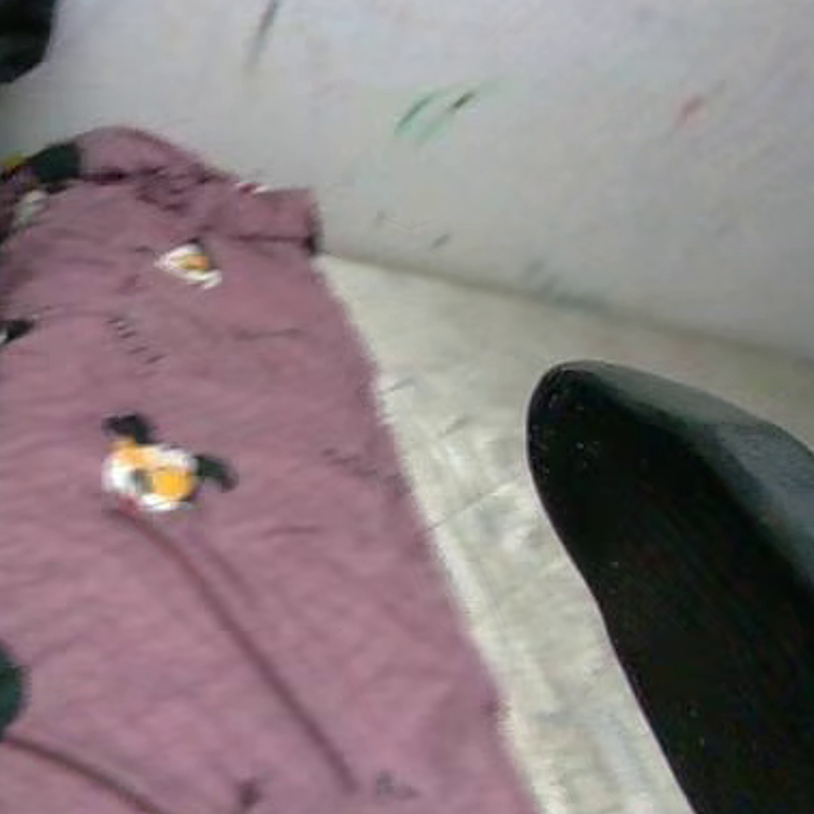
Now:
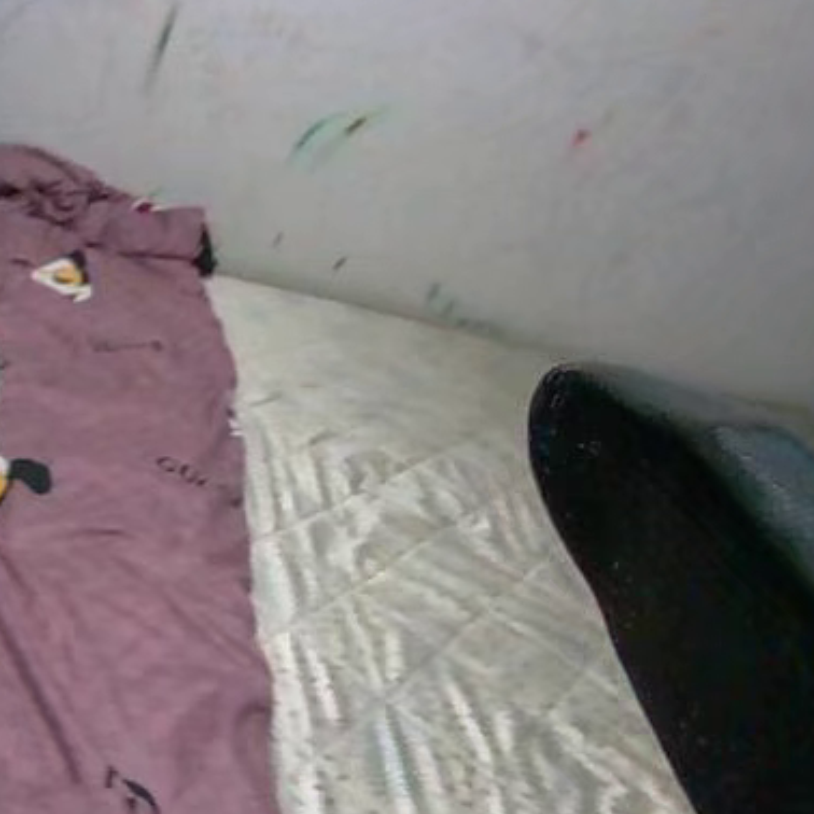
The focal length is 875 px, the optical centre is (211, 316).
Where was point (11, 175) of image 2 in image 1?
[118, 159]
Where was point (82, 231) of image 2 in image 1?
[195, 215]
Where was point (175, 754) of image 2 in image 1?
[430, 757]
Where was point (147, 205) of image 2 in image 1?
[250, 186]
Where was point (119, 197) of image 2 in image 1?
[224, 178]
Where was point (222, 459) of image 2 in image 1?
[384, 448]
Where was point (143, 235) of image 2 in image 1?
[254, 218]
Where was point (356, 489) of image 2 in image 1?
[508, 475]
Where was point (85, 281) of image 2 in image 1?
[211, 267]
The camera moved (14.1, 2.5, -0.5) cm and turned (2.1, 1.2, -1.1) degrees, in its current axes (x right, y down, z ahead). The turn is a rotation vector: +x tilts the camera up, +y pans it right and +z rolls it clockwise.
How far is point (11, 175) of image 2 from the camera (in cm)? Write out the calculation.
Same point in image 1: (118, 159)
Lens distortion: small
With the camera's turn undone = (118, 159) rotated by (-2.1, -1.2, 1.1) degrees = (103, 190)
Disparity in x = 103 − 11 = 92 px
Pixels from centre = 103 − 211 = -108 px
Depth = (focal length × move right − pixels from centre × move ahead) / disparity = (875 × 14.1 − (-108) × (-0.5)) / 92 = (12337.5 − 54) / 92 = 12283.5 / 92 = 133.5 cm
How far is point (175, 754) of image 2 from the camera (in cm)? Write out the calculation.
Same point in image 1: (430, 757)
Lens distortion: small
With the camera's turn undone = (430, 757) rotated by (-2.1, -1.2, 1.1) degrees = (406, 800)
Disparity in x = 406 − 175 = 231 px
Pixels from centre = 406 − 211 = 195 px
Depth = (focal length × move right − pixels from centre × move ahead) / disparity = (875 × 14.1 − 195 × (-0.5)) / 231 = (12337.5 − (-97.5)) / 231 = 12435 / 231 = 53.8 cm
